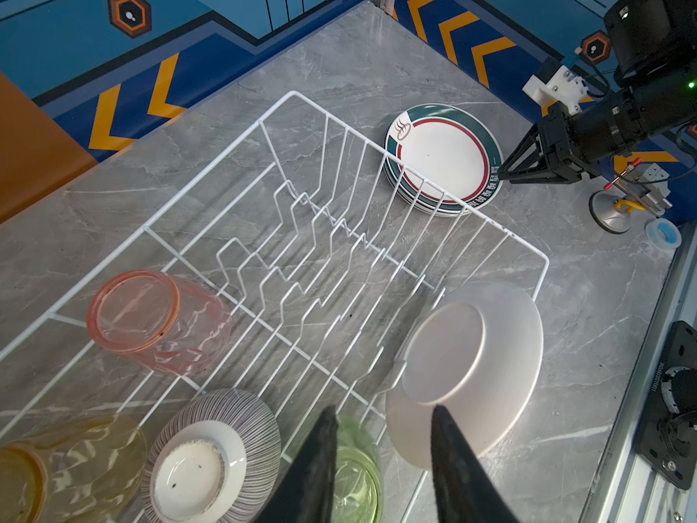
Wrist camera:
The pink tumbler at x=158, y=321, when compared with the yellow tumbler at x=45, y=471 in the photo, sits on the right.
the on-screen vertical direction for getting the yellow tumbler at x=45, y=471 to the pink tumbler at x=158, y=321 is up
